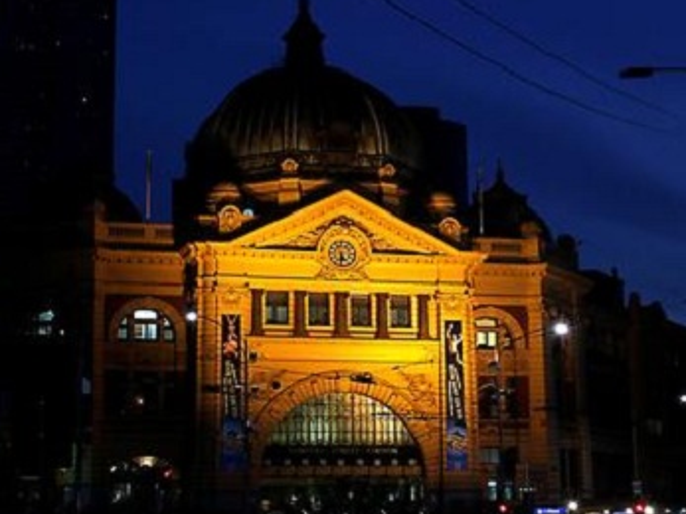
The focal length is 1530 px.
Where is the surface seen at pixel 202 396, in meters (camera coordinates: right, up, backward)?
(-7.32, -7.26, -80.05)

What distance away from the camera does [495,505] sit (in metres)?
80.1

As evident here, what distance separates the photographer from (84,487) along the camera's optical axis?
79.6 m

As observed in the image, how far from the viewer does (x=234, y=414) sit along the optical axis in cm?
7948

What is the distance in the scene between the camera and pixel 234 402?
79649mm

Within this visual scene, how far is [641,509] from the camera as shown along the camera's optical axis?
2853 inches

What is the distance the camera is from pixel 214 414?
8008cm

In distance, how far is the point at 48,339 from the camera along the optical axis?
2121cm

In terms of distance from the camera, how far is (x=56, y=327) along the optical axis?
7898 cm

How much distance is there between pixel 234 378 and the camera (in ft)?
262
